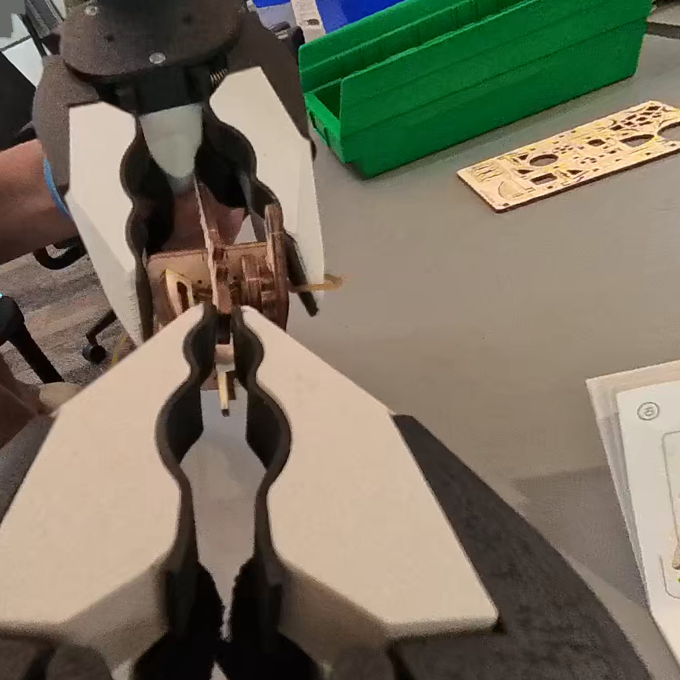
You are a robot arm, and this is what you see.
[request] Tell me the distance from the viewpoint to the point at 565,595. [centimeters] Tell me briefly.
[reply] Its depth is about 7.2 cm.
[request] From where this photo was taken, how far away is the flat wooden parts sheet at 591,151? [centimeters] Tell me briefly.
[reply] I'd estimate 50.8 cm.
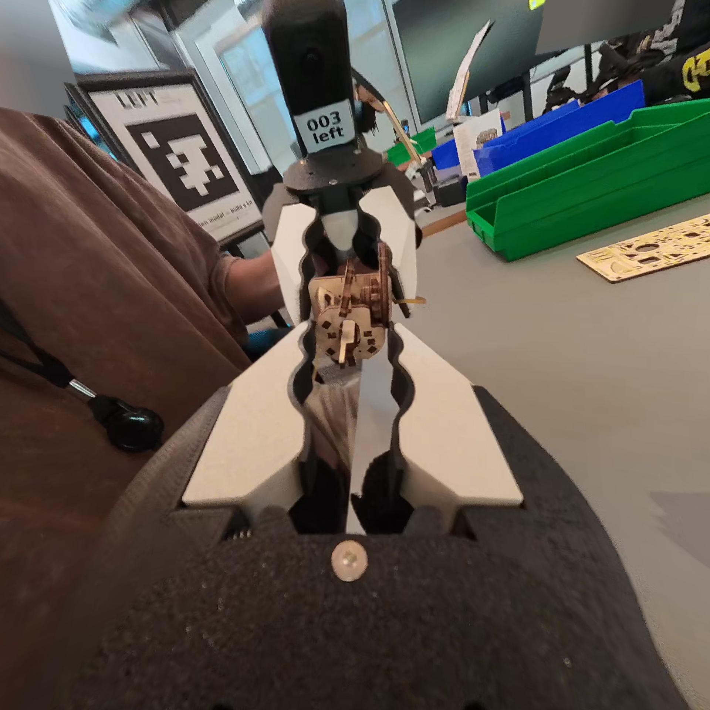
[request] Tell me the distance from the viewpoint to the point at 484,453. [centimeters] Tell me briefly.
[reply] Its depth is about 7.2 cm.
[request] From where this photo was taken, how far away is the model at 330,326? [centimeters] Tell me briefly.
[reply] I'd estimate 14.0 cm.
